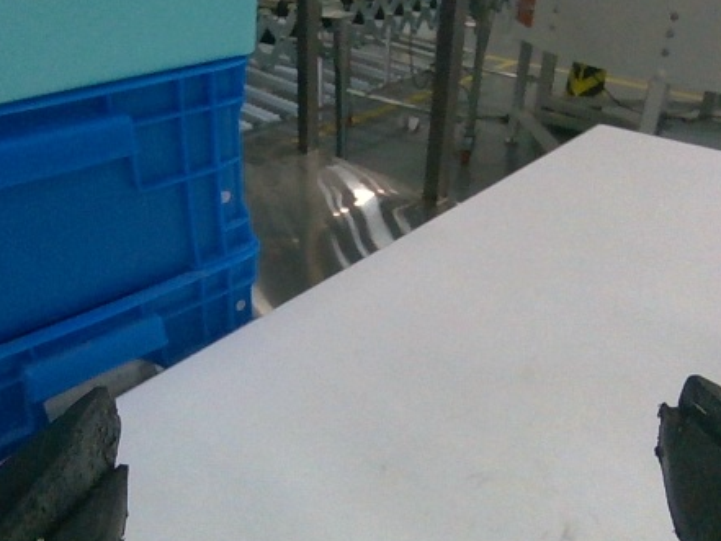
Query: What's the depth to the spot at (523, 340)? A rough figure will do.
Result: The spot at (523, 340) sits about 549mm away.
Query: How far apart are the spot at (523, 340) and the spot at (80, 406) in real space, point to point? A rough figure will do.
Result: I get 490mm.
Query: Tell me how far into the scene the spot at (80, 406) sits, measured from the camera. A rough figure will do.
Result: Roughly 92mm.
